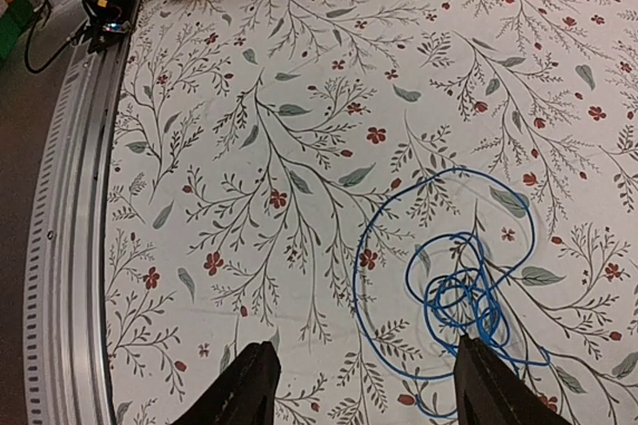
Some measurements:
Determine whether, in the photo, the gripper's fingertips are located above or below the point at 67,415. The gripper's fingertips appear above the point at 67,415 in the photo.
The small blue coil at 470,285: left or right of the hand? Pretty sure it's right.
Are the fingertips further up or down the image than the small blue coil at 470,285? The fingertips are further down in the image.
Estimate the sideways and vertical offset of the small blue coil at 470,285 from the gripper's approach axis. It's 0.075 meters to the right and 0.089 meters down.
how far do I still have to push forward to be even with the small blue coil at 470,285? About 0.121 meters.
